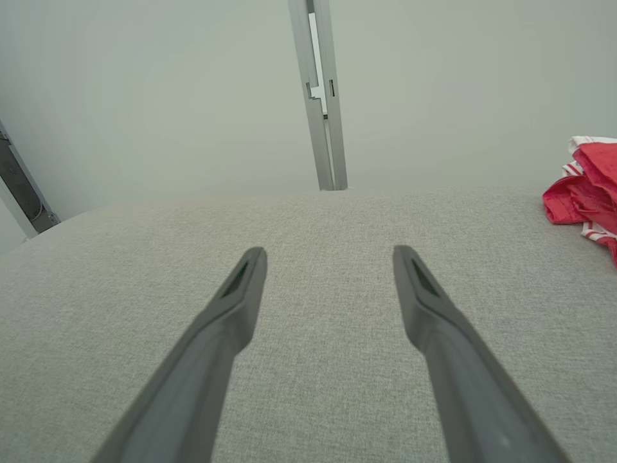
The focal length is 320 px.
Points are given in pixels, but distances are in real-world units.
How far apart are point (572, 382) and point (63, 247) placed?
62.1cm

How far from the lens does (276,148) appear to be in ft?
2.697

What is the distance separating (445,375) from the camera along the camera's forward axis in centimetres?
6.7

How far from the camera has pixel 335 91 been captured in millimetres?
718

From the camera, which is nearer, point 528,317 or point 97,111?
point 528,317

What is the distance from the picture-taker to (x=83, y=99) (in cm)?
87.9

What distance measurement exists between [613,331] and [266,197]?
430 millimetres

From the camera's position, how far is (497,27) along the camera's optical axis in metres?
0.583

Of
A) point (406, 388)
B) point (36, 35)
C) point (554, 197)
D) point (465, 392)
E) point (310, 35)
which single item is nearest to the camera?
point (465, 392)

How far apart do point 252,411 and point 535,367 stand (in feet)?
0.612

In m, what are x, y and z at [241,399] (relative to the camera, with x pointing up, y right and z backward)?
(-0.116, -0.046, -0.219)

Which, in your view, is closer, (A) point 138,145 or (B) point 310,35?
(B) point 310,35

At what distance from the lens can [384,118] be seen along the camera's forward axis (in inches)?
28.40

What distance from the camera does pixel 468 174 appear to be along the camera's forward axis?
29.10 inches

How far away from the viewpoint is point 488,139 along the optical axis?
0.690m

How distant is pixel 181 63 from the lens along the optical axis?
765 millimetres

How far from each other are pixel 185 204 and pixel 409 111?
0.511 m

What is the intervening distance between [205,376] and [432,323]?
54 millimetres

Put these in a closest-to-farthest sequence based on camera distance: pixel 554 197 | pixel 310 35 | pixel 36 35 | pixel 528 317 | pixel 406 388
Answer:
pixel 406 388 → pixel 528 317 → pixel 554 197 → pixel 310 35 → pixel 36 35

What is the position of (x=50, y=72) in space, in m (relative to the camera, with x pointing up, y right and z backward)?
(0.438, -0.710, -0.860)

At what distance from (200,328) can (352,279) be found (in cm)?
22.9

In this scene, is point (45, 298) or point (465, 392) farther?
point (45, 298)

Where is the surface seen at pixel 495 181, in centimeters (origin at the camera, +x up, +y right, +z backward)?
(11.8, 43.9, -73.0)
